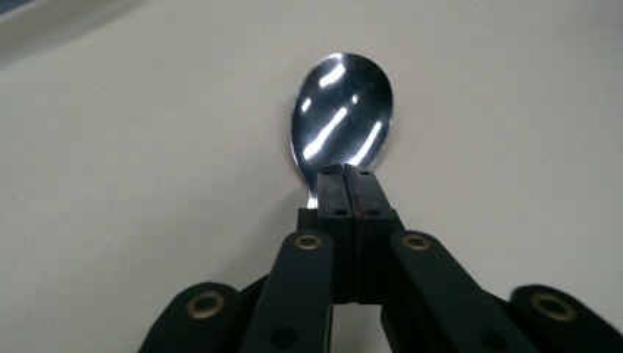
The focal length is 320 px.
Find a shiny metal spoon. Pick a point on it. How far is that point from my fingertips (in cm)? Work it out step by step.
Where the fingertips would meet: at (340, 194), depth: about 11.2 cm
Shiny metal spoon: at (343, 106), depth: about 10.4 cm
Ahead = object depth - fingertip depth = 10.4 - 11.2 = -0.8 cm
Right of the fingertips: about 0.0 cm
Down from the fingertips: about -2.9 cm
Distance = sqrt(ahead^2 + right^2 + down^2) = sqrt((-0.8)^2 + 0.0^2 + (-2.9)^2) = 3.0 cm
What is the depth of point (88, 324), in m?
0.096
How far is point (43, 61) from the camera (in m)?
0.131
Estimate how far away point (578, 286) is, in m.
0.112
